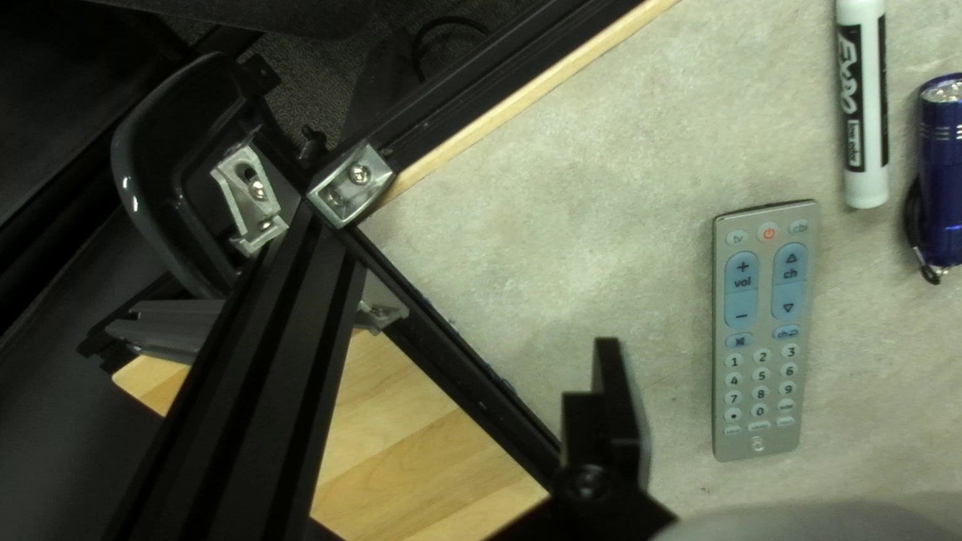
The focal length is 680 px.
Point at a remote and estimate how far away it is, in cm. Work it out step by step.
Position in the image: (762, 331)
Endpoints: (712, 330), (808, 331)
Size in the image = sqrt((808 - 712)**2 + (331 - 330)**2) = 96 px
Actual size ~ 4.8 cm
Distance from the camera = focal length * actual size / size in the image = 680 * 4.8 / 96 = 34.0 cm
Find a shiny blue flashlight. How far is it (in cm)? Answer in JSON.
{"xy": [951, 176], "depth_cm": 29.6}
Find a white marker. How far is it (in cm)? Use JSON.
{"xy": [865, 113], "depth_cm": 27.9}
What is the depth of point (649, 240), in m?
0.325
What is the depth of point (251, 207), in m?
0.258
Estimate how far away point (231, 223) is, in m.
0.284
